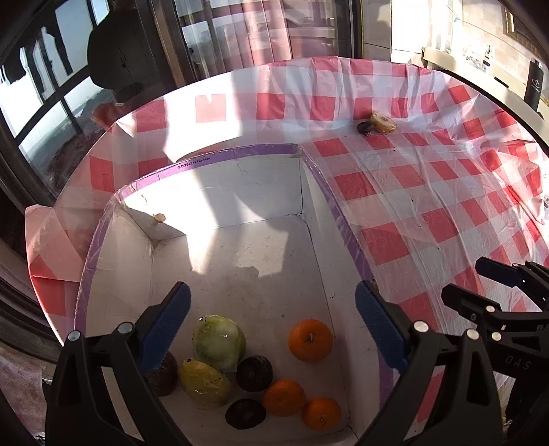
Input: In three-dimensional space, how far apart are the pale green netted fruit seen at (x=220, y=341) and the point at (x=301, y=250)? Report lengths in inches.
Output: 5.9 in.
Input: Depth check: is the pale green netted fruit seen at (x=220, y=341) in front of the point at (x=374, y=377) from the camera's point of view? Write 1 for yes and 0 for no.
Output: 0
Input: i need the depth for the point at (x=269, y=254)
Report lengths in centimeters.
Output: 27.2 cm.
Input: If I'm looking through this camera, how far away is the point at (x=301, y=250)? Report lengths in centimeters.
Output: 26.9 cm.
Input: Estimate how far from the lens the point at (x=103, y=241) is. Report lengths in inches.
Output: 7.4 in.
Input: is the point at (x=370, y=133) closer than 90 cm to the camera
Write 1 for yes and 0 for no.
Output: 1
